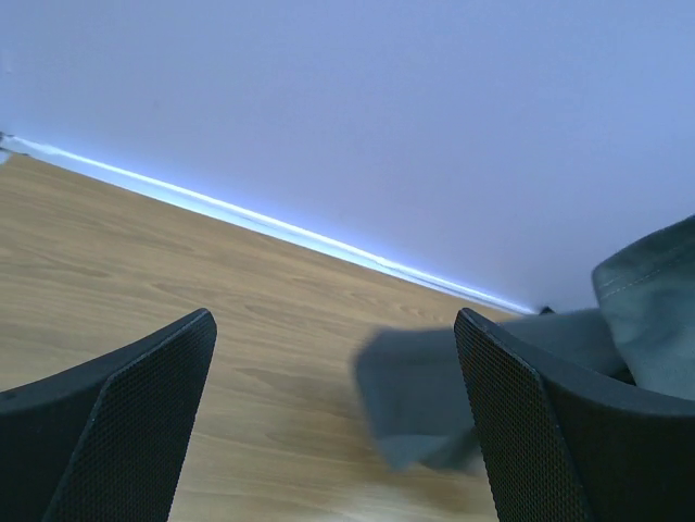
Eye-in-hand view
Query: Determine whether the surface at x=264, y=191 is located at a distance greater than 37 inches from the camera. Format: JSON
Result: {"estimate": false}
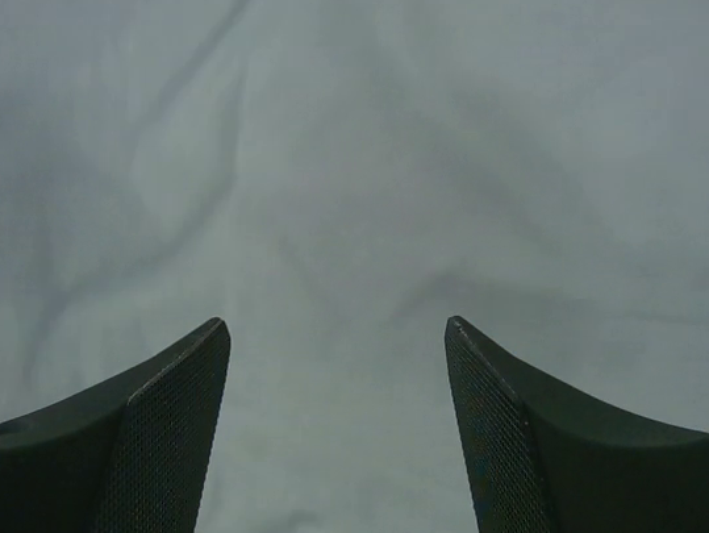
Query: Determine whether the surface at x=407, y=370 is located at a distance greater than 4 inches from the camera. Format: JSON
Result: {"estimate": true}
